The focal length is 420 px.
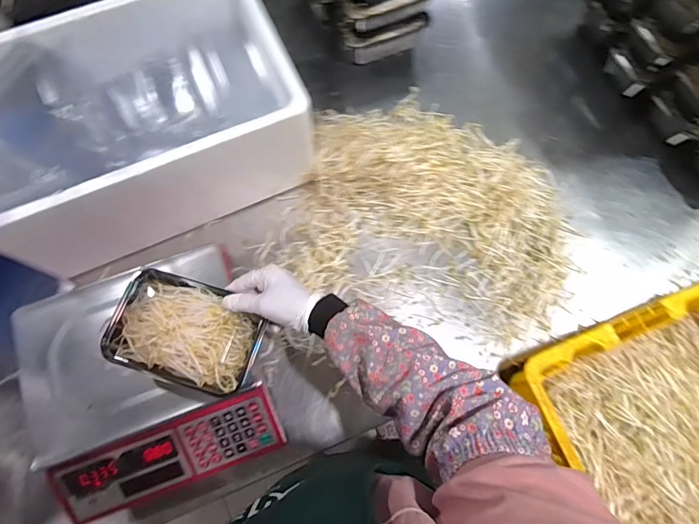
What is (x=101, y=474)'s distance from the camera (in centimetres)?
55.7

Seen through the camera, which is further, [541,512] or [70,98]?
[70,98]

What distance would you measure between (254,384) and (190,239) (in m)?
0.308

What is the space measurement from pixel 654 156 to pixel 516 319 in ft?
1.542

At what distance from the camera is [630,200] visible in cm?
78.1

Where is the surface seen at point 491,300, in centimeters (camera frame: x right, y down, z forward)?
(23.7, 6.5, 69.7)

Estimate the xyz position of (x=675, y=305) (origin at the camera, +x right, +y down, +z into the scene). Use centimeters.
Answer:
(49.1, 6.6, 62.7)

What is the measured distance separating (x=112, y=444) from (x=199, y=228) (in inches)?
13.92

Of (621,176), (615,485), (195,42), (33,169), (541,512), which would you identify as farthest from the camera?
(621,176)

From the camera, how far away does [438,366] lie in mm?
424

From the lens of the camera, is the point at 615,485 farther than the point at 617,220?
No

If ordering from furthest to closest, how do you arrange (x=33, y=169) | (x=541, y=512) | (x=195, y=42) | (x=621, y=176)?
(x=621, y=176)
(x=195, y=42)
(x=33, y=169)
(x=541, y=512)

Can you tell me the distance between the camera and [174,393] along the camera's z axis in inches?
21.82

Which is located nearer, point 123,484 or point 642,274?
point 123,484

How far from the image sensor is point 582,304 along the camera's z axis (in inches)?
27.89

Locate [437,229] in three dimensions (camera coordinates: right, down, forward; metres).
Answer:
(0.154, -0.057, 0.735)

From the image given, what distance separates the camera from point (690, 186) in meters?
0.790

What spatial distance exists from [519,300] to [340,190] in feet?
1.179

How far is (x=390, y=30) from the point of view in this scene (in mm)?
804

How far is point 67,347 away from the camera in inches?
22.18

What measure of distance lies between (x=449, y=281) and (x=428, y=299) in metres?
0.050

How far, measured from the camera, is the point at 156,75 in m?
0.653

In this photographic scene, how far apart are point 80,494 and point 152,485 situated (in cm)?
8.8
